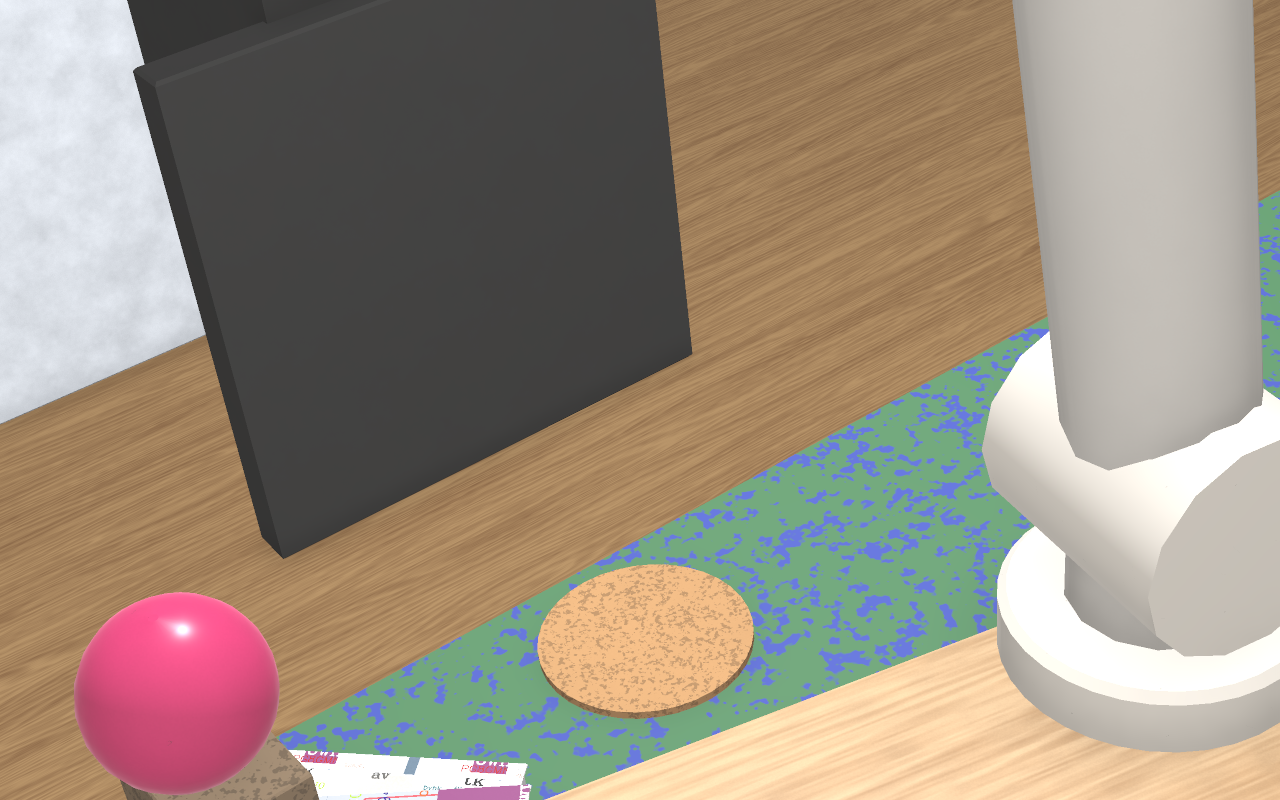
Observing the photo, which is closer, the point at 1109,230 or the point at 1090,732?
the point at 1109,230

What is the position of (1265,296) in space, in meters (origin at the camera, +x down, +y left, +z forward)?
(-0.058, -0.349, 1.083)

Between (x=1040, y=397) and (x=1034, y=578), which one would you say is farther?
(x=1034, y=578)

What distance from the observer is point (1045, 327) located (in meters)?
1.081

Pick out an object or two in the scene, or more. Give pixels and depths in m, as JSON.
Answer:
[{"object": "ball", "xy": [176, 693], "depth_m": 0.614}]

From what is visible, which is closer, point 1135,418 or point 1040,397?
point 1135,418

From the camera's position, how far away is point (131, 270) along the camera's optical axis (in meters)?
2.690

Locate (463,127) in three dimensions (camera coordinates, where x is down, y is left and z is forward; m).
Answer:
(-0.316, 0.205, 2.250)

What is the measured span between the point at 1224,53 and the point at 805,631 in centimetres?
35.4

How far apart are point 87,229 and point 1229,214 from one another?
2.163 meters

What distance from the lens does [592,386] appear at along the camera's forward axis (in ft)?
8.365

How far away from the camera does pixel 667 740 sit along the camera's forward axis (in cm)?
85.0

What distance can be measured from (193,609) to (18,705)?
1688 mm

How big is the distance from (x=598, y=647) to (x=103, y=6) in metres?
1.849

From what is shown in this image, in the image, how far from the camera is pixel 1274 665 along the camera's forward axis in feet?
2.626

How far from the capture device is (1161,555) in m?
0.743

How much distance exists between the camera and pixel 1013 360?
1058 mm

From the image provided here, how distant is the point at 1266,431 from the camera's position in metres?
0.745
